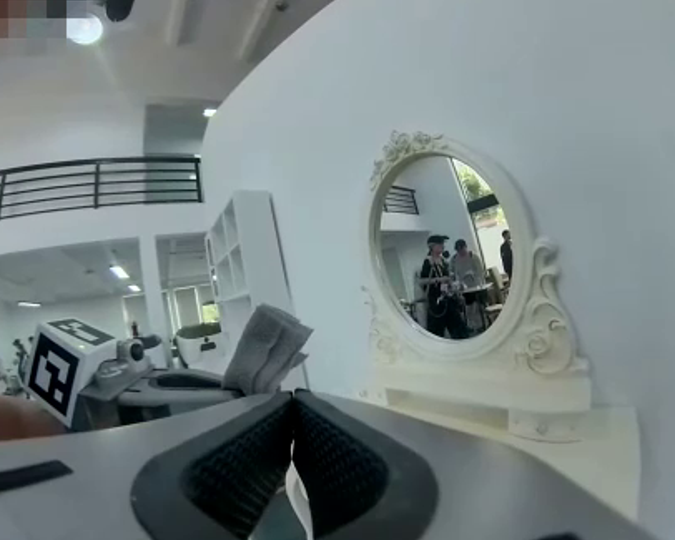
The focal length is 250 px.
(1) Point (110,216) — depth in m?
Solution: The depth is 2.54 m.
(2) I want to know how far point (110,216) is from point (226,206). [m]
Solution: Roughly 2.52 m in a straight line.
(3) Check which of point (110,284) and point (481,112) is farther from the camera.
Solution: That would be point (110,284).
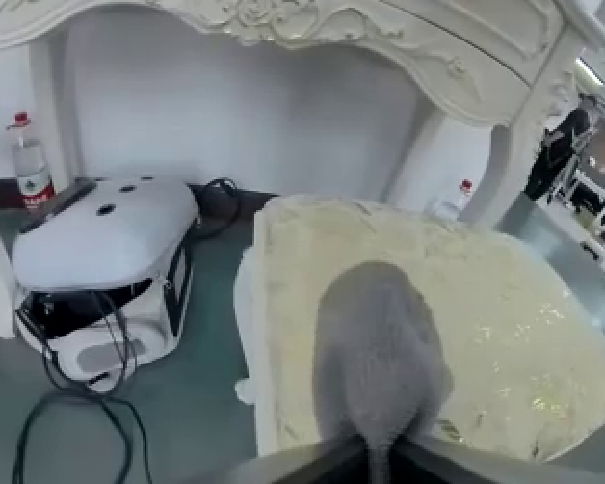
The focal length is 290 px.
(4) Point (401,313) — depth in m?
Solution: The depth is 0.11 m.
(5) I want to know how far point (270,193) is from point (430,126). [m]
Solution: Roughly 0.49 m in a straight line.
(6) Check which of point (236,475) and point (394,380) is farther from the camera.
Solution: That would be point (394,380).
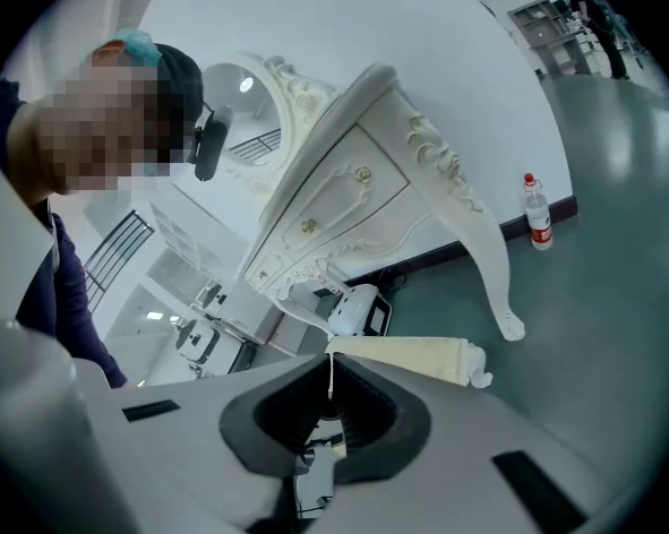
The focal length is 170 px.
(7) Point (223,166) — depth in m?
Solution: The depth is 0.77 m.
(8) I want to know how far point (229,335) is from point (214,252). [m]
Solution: Roughly 1.53 m in a straight line.
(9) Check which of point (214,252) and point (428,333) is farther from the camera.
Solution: That would be point (214,252).
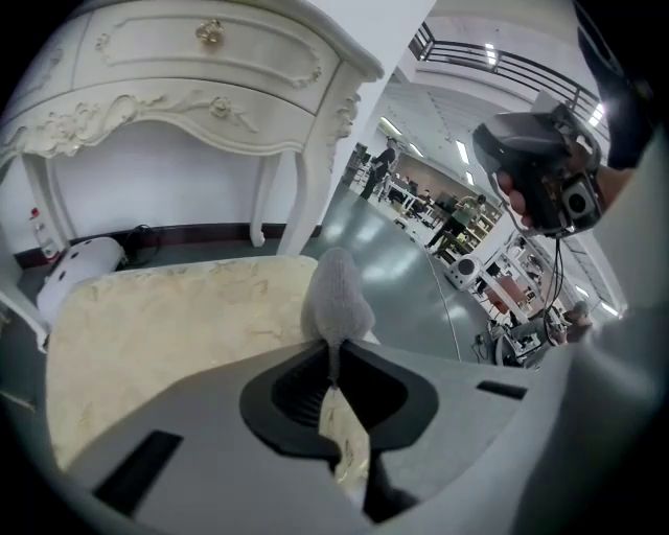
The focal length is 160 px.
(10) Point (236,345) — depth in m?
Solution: The depth is 0.11 m.
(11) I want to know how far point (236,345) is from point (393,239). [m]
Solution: Roughly 1.99 m in a straight line.
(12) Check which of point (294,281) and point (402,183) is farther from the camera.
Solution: That would be point (402,183).
